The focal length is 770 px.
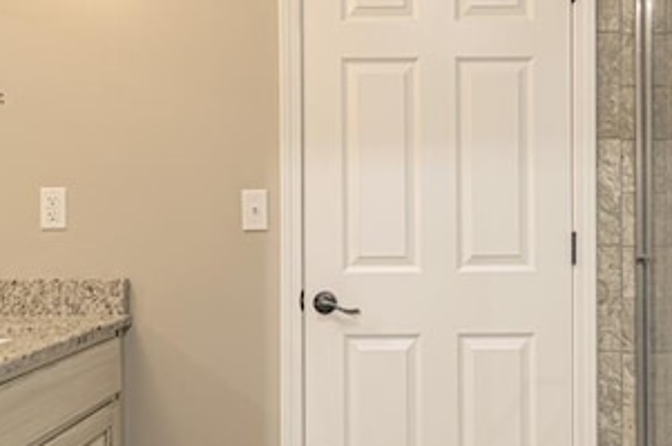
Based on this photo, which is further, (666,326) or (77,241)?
(77,241)

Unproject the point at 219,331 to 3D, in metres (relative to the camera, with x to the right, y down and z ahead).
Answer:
(-0.32, 0.31, 2.30)

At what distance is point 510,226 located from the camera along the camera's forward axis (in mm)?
2174

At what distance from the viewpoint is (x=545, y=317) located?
7.12 ft

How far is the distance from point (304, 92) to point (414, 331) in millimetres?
752

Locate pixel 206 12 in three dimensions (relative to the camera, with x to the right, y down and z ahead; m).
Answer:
(-0.36, -0.60, 2.27)

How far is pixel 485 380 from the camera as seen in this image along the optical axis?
2.20 meters

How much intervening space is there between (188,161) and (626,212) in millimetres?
1260

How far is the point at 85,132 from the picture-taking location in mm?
2330

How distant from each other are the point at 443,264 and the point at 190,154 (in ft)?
2.57

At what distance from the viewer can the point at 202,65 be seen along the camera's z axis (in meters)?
2.28

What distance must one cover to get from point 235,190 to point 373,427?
30.9 inches

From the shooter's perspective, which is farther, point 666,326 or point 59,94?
point 59,94

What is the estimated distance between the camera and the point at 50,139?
7.69 feet

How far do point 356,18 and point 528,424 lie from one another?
4.16ft

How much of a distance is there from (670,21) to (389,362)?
1218 millimetres

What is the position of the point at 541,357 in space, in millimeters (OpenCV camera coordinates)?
(593, 389, 2172)

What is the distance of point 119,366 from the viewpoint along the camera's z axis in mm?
2286

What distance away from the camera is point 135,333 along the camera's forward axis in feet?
7.64

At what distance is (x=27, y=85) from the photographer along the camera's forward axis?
92.5 inches
